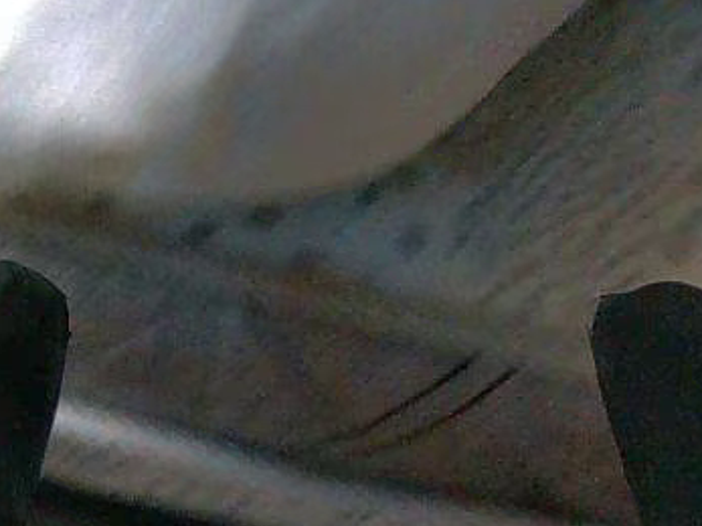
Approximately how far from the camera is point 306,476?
0.800 ft

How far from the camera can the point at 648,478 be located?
93 mm

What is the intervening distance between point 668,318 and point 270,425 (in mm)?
154

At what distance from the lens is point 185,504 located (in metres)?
0.31

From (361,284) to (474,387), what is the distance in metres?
0.04

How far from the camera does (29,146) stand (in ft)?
0.28

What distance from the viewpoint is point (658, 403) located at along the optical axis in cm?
9.1

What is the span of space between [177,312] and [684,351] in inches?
5.39

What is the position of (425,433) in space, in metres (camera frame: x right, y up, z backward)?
(0.019, -0.044, -0.214)

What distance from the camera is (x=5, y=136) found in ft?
0.28

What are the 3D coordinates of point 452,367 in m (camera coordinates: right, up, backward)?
(0.023, -0.024, -0.196)

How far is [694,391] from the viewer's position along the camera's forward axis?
83 millimetres

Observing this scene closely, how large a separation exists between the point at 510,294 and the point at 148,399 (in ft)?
0.35

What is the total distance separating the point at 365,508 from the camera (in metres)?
0.25

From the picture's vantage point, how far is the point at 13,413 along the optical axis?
78 mm

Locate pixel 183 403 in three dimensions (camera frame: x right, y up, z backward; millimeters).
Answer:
(-47, -39, -228)
